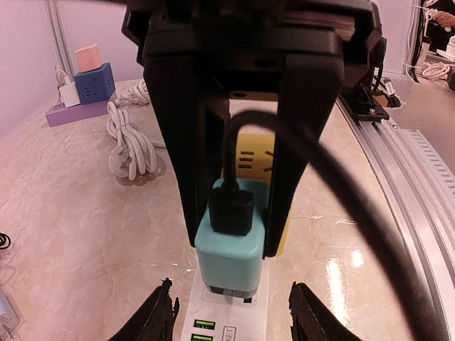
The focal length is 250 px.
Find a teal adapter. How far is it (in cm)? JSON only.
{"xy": [229, 258], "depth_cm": 8.5}
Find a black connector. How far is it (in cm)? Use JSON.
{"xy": [229, 206], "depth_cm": 8.0}
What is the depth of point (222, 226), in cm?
8.7
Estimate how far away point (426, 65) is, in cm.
57.4
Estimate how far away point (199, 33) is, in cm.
7.5
